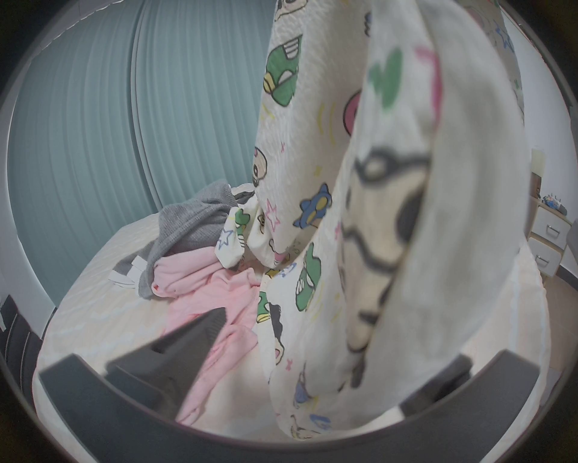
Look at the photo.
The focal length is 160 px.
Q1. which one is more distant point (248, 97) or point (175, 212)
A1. point (248, 97)

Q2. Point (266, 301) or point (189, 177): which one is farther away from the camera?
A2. point (189, 177)

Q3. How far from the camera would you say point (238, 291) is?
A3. about 16.3 centimeters

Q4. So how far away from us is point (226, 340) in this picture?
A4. about 11.9 centimeters

